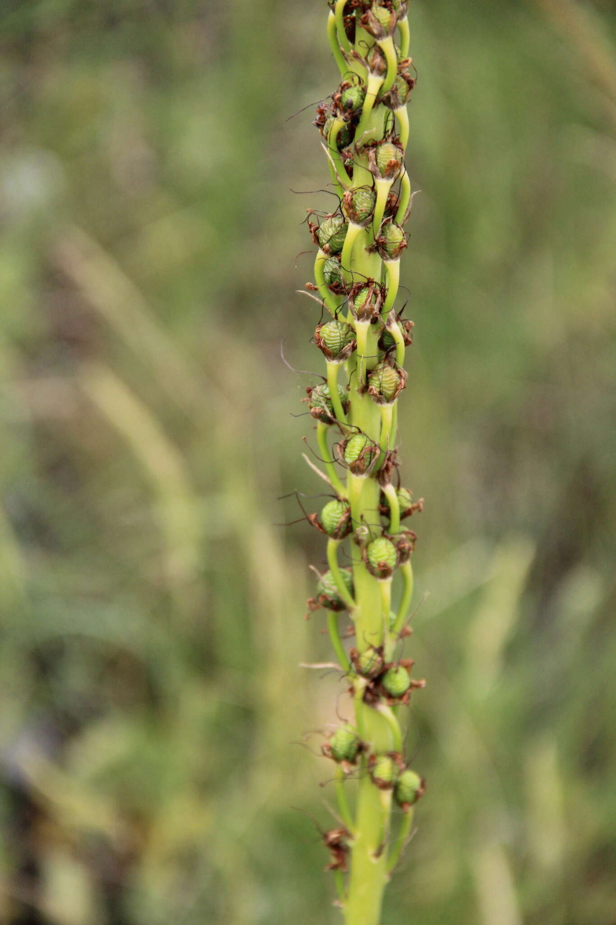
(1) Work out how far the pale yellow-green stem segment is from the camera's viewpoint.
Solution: 26.9 cm
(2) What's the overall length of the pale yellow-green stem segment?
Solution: 20.0 cm
